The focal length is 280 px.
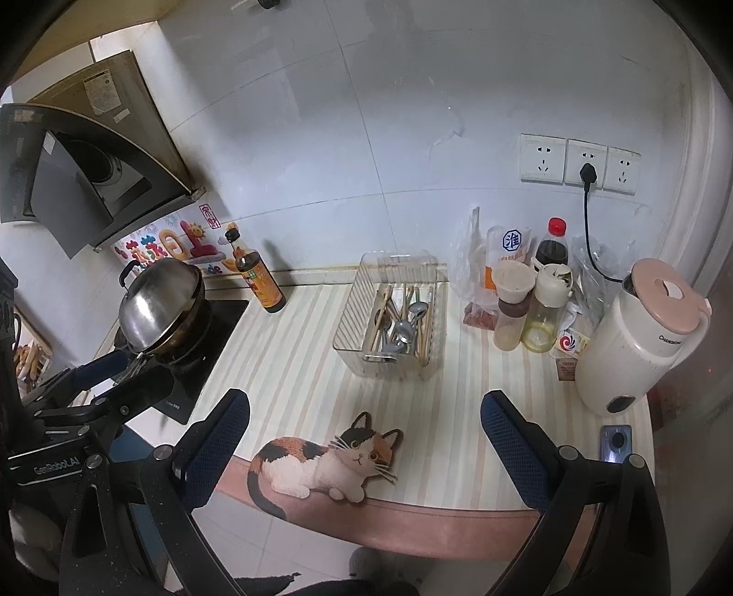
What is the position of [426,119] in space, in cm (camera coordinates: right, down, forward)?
(10.4, -32.1, 38.4)

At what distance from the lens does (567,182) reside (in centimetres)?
38.0

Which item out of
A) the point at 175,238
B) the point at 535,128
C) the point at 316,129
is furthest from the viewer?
the point at 175,238

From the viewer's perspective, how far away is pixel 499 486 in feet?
1.13

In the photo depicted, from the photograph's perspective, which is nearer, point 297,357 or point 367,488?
point 367,488

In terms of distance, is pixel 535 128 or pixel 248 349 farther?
pixel 248 349

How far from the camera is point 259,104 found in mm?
403

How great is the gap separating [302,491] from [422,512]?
20.6 centimetres

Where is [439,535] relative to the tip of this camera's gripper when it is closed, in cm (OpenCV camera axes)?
(11.2, 29.8, 19.1)

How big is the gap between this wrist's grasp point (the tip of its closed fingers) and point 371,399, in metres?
0.40

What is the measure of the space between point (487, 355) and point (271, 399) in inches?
17.50

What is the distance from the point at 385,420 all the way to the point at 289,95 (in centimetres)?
60.8

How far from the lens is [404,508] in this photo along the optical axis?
0.36m

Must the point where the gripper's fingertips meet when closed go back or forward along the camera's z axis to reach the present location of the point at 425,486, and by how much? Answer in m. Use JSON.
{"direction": "forward", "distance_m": 0.252}

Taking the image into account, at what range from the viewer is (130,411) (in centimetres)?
10.0

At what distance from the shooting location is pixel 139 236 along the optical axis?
30.71 inches

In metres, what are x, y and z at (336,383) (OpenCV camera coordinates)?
(-0.054, 0.138, 0.546)

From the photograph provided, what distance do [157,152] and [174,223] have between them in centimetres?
30.9

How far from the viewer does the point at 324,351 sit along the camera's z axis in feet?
1.98

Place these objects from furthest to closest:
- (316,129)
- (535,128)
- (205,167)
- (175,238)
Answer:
1. (175,238)
2. (205,167)
3. (316,129)
4. (535,128)

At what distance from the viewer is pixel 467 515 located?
0.33 meters

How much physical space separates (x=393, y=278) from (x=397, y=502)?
48.6cm

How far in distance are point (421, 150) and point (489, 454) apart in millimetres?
523

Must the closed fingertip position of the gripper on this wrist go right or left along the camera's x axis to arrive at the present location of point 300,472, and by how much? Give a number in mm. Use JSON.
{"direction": "left", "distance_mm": 115}

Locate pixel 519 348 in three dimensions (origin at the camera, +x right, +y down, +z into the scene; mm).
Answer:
(302, 68, 491)

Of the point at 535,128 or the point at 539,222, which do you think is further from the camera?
the point at 539,222

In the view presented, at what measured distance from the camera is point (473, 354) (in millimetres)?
511
